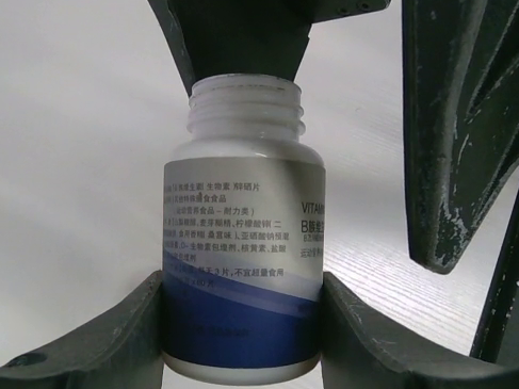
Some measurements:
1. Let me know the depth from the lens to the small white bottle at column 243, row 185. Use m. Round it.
It's about 0.11m away.
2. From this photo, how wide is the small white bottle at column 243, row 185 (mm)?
About 47mm.
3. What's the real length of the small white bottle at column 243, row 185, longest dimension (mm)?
It comes to about 86mm.
